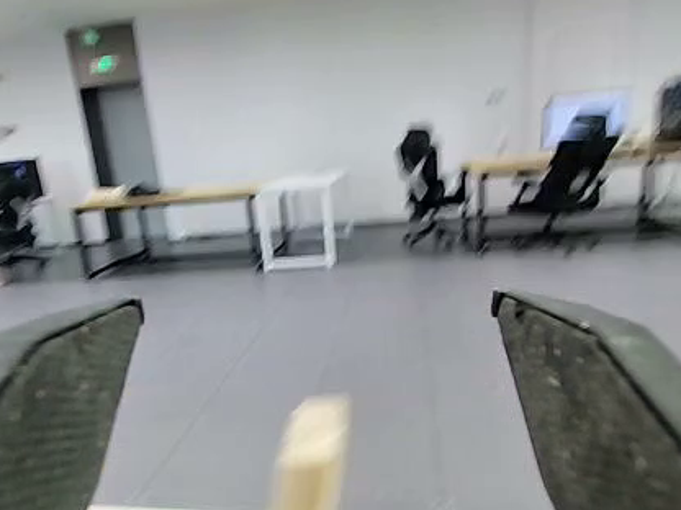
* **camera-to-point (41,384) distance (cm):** 6.7
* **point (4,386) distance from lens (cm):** 6.2
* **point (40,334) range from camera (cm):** 7.1
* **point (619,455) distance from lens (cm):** 6.4
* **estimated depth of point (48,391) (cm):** 6.9
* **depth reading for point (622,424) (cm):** 6.3
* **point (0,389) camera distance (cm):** 6.1
